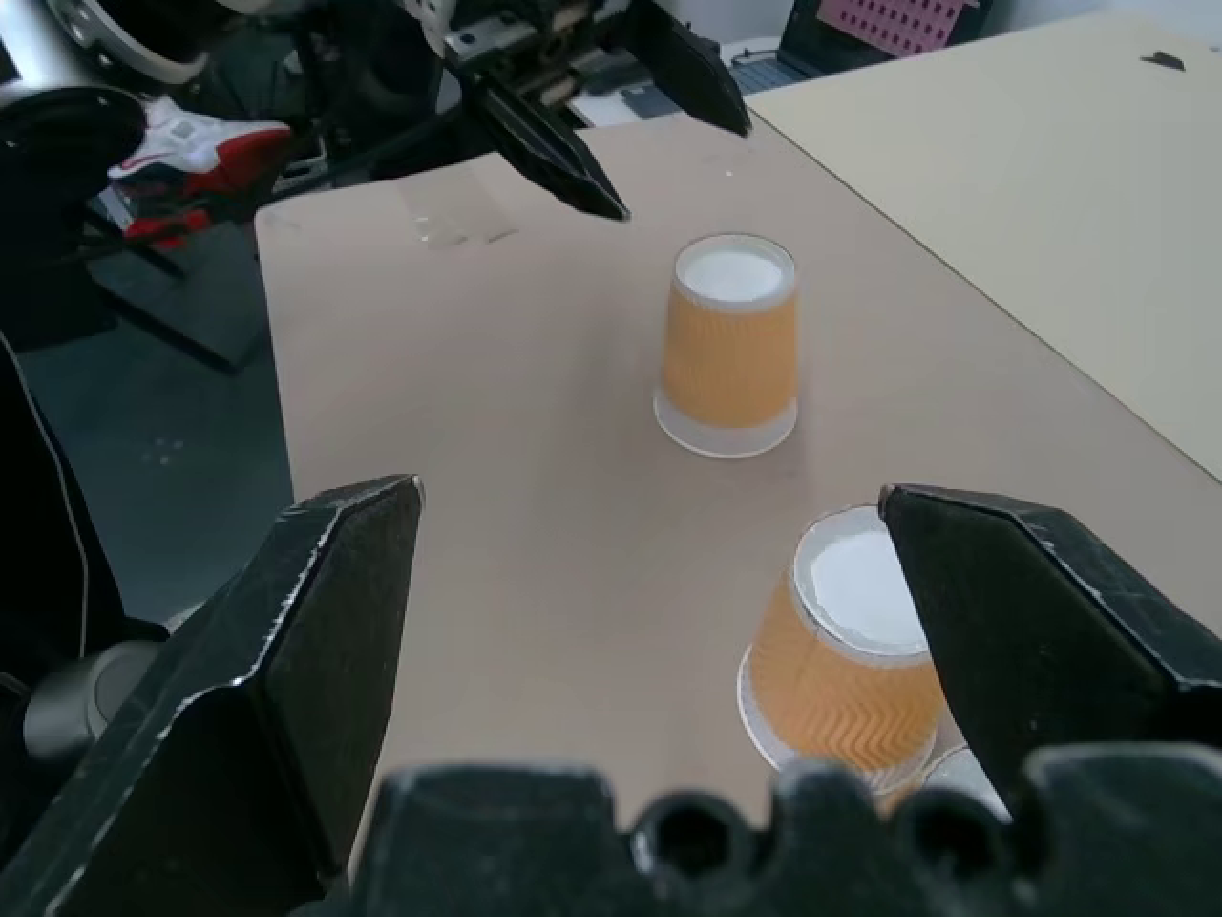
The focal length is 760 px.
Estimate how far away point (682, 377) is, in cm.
34.4
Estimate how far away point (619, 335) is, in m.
0.43
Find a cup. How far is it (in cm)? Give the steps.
Location: (728, 392)
Edge pixels: (725, 235), (725, 457)
Size in pixels = 457 − 235 = 222 px
Actual size ≈ 10.1 cm
Depth = focal length × actual size ÷ size in pixels = 760 × 10.1 ÷ 222 = 34.6 cm
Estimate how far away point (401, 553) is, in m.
0.09
